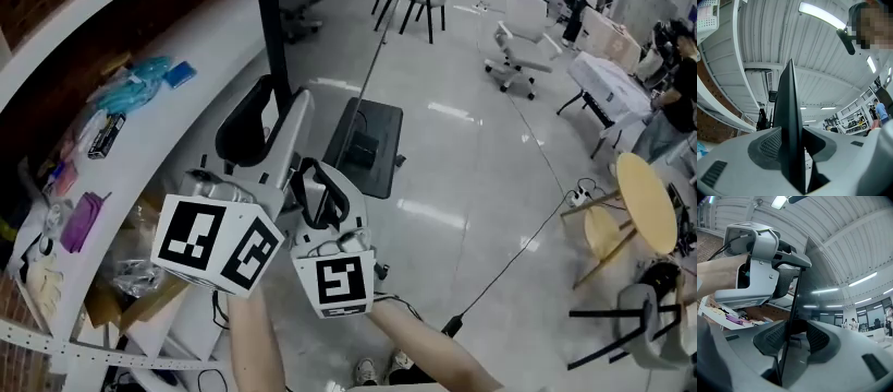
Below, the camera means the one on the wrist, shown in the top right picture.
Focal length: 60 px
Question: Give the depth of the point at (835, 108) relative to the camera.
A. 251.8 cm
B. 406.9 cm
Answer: B

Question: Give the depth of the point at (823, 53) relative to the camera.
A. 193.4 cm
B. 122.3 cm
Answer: B

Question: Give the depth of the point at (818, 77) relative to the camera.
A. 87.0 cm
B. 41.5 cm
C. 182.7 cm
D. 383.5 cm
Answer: C

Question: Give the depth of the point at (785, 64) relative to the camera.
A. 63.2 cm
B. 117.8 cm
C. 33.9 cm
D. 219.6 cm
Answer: B

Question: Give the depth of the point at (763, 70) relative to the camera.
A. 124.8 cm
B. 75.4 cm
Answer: A

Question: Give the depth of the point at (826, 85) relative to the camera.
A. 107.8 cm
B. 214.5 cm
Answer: B

